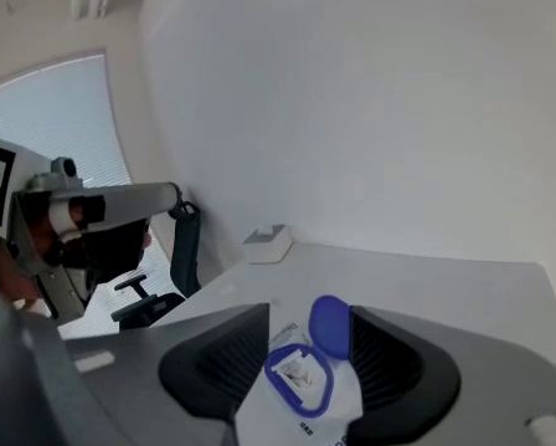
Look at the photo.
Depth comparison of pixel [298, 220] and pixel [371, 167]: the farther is pixel [298, 220].
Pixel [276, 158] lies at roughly 0.510 metres from the camera.
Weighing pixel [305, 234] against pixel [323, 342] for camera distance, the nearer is pixel [323, 342].
